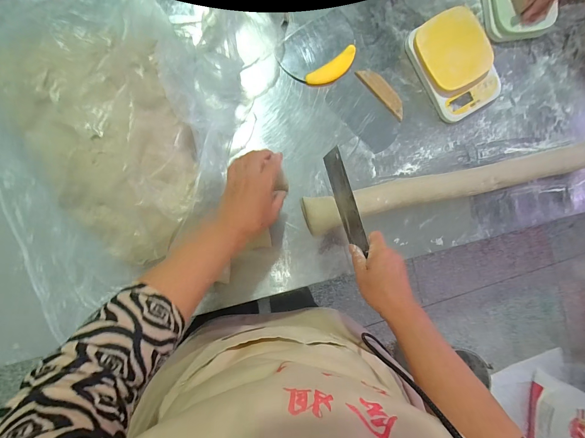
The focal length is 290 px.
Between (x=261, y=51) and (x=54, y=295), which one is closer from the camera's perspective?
(x=54, y=295)

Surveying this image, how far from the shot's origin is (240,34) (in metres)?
0.50

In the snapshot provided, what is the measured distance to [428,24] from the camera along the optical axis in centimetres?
55.3

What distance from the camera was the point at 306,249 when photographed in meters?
0.57

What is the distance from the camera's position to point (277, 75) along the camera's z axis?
55.1cm

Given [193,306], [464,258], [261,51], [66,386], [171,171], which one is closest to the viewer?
[66,386]

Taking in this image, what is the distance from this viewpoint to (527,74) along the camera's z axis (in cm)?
62.4

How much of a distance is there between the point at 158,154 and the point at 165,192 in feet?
0.20

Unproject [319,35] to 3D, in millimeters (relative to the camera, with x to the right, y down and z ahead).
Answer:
(51, -351, 558)

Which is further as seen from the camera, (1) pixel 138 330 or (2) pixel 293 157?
(2) pixel 293 157

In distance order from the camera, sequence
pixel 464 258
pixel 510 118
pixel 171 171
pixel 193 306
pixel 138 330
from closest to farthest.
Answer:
pixel 138 330 → pixel 193 306 → pixel 171 171 → pixel 510 118 → pixel 464 258

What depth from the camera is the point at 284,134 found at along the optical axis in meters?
0.56

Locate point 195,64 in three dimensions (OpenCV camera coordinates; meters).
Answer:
(-0.168, -0.267, 0.507)

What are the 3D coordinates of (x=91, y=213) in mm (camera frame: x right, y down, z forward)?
(-301, -8, 441)

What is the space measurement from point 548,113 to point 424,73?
0.31m

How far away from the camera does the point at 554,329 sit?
148.0 cm

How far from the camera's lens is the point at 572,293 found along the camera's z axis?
1.42 m

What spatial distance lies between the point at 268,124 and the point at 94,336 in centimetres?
43.1

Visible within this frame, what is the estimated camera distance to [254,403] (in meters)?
0.19

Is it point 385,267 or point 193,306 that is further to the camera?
point 385,267

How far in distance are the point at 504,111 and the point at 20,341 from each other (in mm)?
1035

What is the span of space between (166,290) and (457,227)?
56.3 centimetres

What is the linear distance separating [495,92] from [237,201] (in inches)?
22.93
